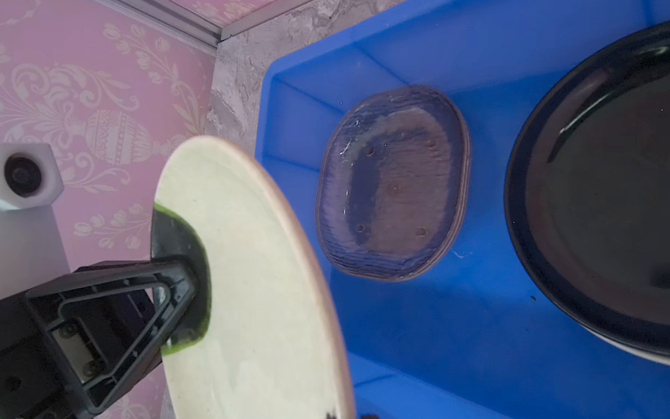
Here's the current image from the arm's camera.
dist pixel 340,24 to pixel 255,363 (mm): 368
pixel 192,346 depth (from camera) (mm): 188
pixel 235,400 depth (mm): 159
